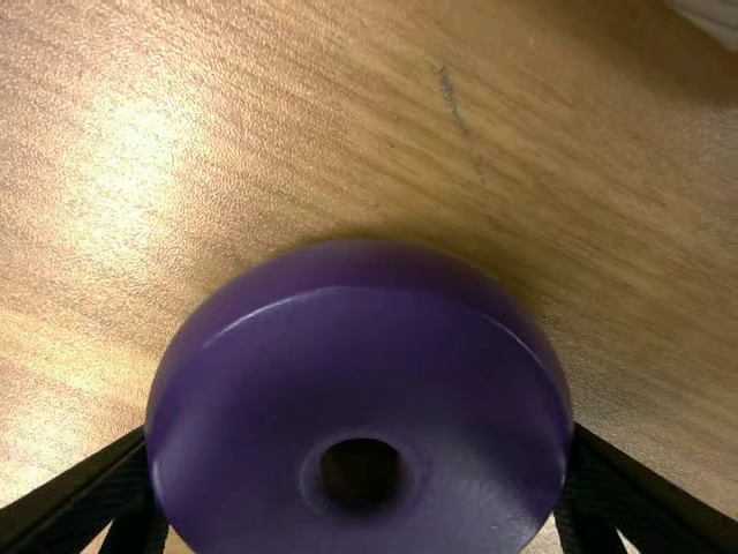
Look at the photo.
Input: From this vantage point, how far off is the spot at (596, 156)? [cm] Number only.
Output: 7.8
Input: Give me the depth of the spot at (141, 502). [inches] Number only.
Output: 2.7
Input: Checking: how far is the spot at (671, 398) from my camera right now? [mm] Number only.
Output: 98
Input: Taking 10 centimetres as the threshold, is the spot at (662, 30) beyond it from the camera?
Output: nope
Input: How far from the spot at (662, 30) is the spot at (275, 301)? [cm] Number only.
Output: 7.4
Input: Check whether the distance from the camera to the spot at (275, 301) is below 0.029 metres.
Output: nope
